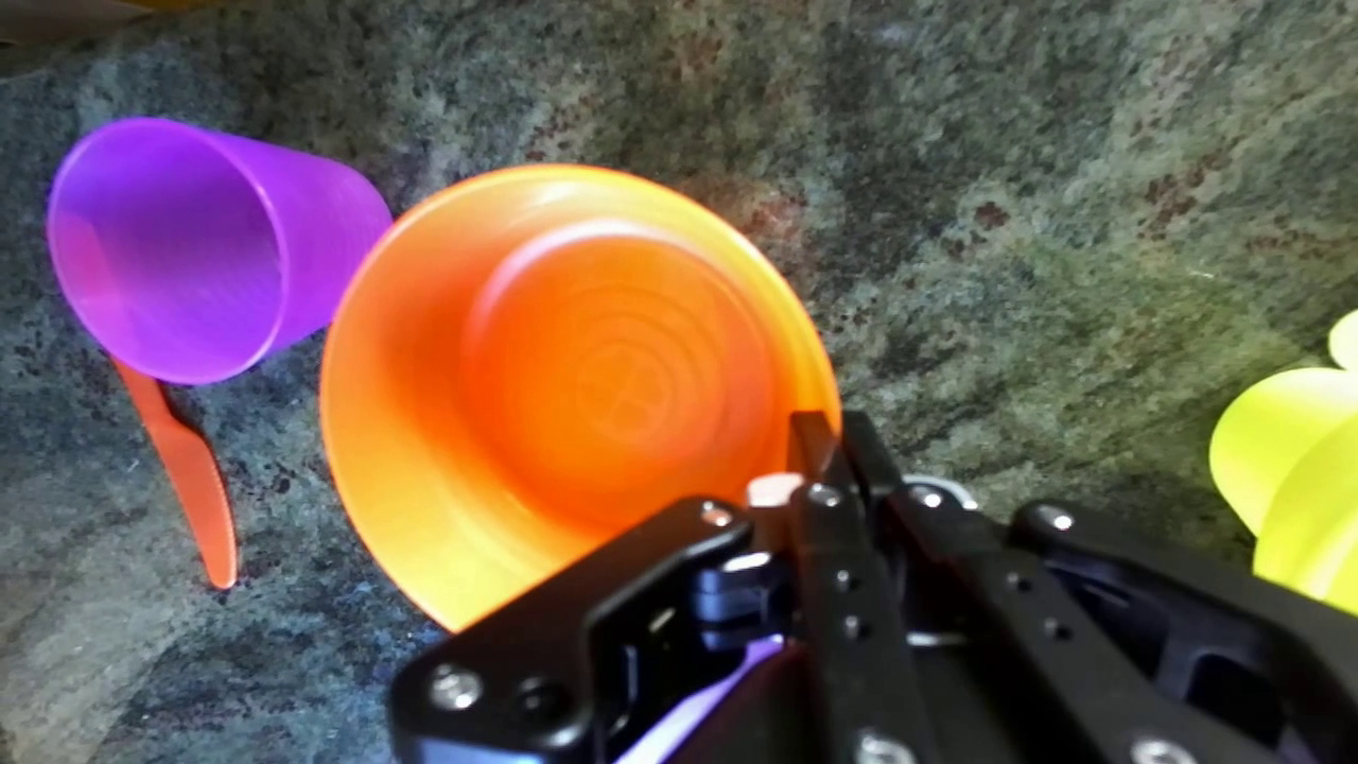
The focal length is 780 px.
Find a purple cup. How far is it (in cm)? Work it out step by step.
Location: (328, 232)
Edges: (177, 383), (238, 136)
Size in the image = √((238 − 177)² + (383 − 136)²) = 254 px
True size ≈ 7.7 cm
Depth = focal length × true size / size in the image = 780 × 7.7 / 254 = 23.6 cm
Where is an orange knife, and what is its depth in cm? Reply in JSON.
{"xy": [192, 479], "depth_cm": 34.4}
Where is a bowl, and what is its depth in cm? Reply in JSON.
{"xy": [606, 360], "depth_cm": 20.9}
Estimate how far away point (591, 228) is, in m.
0.191
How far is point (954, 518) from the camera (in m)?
0.122
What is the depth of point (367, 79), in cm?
29.0
